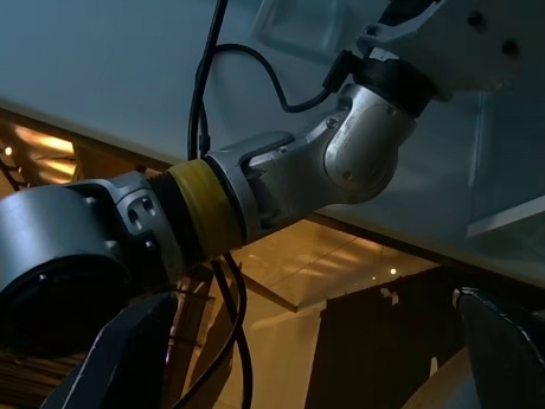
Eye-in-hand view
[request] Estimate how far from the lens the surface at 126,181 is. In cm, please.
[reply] ~24.6 cm
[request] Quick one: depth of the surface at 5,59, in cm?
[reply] ~37.4 cm
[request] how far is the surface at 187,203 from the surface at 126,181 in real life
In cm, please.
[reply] ~3.4 cm
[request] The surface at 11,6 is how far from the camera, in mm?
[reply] ~385 mm
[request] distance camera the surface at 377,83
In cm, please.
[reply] ~25.6 cm
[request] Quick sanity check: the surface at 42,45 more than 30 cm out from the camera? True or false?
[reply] true
